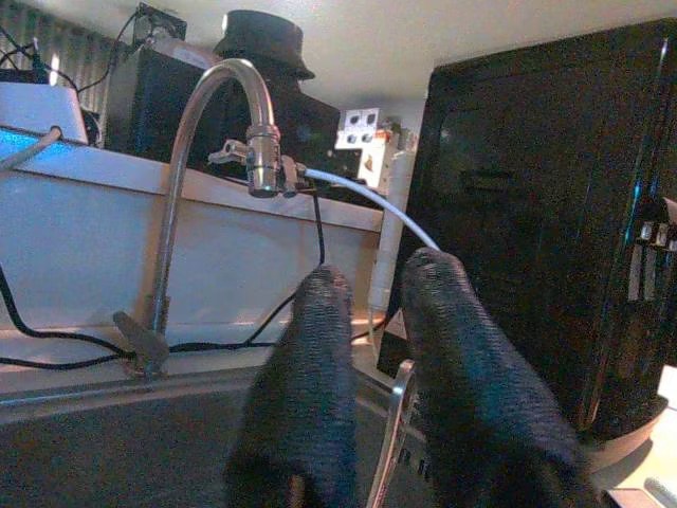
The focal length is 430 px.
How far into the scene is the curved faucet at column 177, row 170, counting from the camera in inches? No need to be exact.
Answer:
About 18 inches from the camera.
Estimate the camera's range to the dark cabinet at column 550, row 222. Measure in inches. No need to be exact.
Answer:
Approximately 18 inches.
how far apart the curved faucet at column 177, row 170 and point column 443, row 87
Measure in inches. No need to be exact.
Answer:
Close to 14 inches.
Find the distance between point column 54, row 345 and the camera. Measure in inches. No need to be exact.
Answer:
Roughly 17 inches.
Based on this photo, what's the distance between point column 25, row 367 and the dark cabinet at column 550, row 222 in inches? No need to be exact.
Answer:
My estimate is 22 inches.
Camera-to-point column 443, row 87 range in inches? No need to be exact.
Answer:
Close to 22 inches.
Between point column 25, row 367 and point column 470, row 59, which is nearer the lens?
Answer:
Point column 25, row 367, by the look of it.
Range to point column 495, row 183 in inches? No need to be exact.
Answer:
Its depth is about 19 inches.
